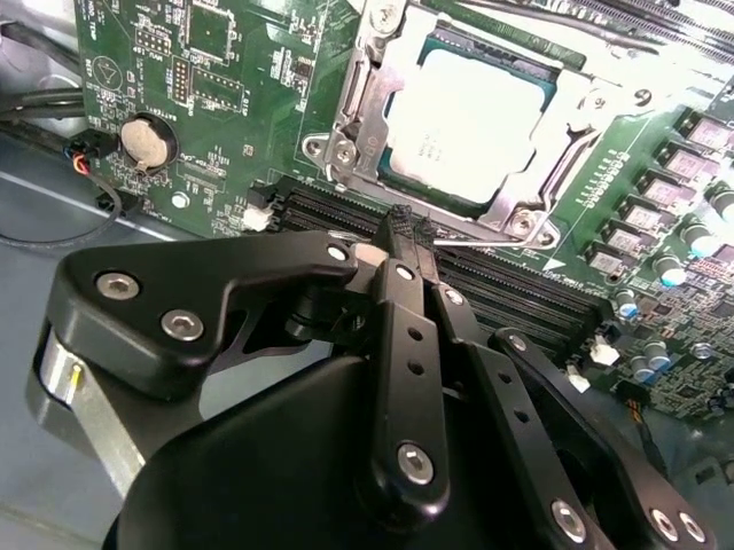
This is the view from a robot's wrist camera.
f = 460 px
Does the spot at (x=525, y=300) lie beyond 40 centimetres of the camera? Yes or no? No.
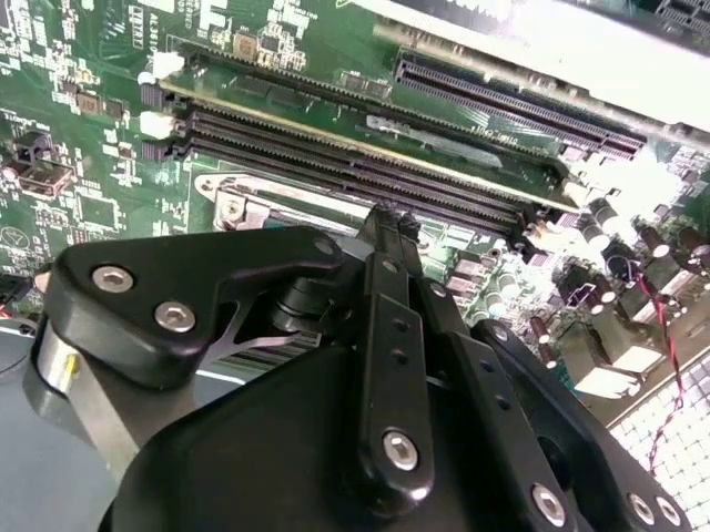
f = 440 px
Does the spot at (x=283, y=296) lie beyond 18 centimetres of the camera? Yes or no? No.
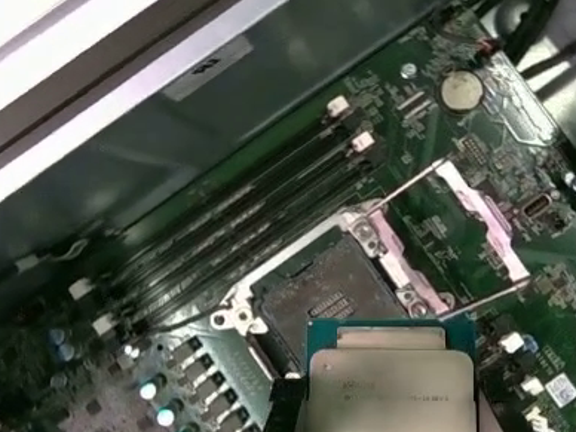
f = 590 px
Does the spot at (x=376, y=267) lie beyond 20 centimetres of the camera? Yes or no? Yes.
